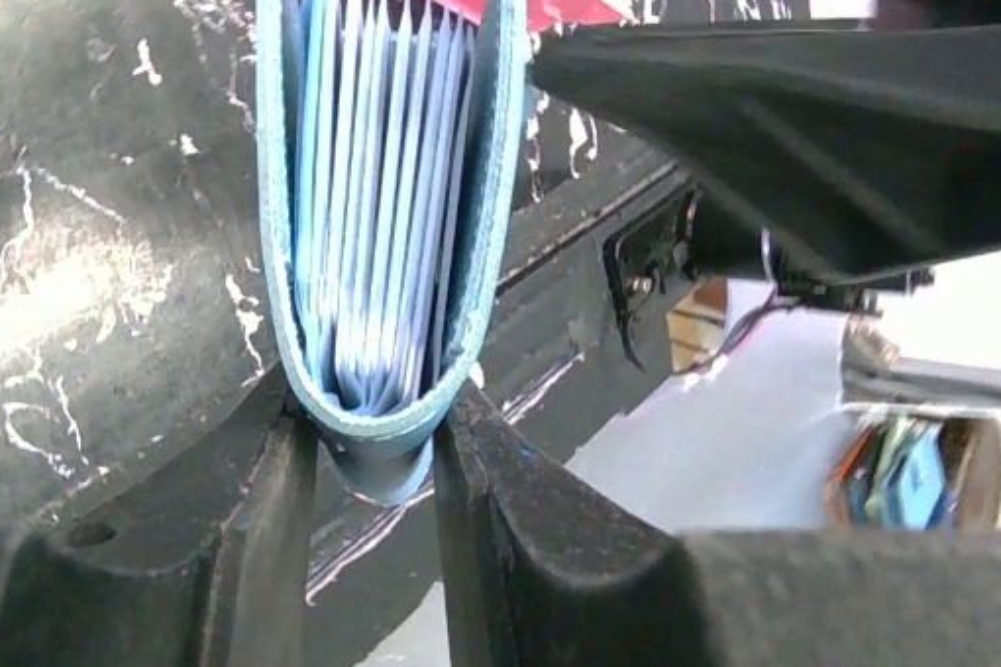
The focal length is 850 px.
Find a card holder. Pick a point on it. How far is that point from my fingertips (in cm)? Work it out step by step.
Where the fingertips would meet: pixel (373, 372), depth ~ 14.9 cm
Card holder: pixel (393, 91), depth ~ 11.2 cm
Forward = object depth - fingertip depth = 11.2 - 14.9 = -3.7 cm
Right of the fingertips ~ 0.3 cm
Down from the fingertips ~ -4.1 cm
Distance = sqrt(forward**2 + right**2 + down**2) = sqrt((-3.7)**2 + 0.3**2 + (-4.1)**2) = 5.5 cm
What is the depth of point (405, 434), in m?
0.107
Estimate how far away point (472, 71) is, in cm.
11.9
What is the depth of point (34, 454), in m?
0.292
